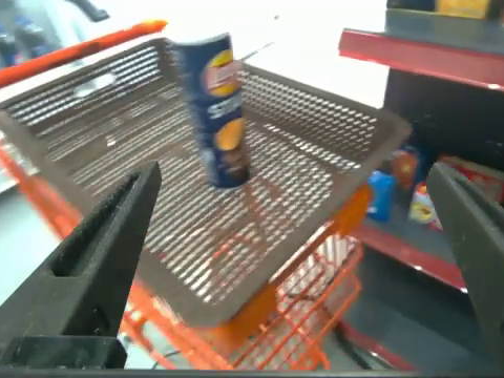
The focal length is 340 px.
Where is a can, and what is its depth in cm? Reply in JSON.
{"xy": [209, 68], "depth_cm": 36.0}
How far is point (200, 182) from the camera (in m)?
0.488
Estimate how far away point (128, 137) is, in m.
0.564
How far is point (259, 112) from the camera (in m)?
0.551
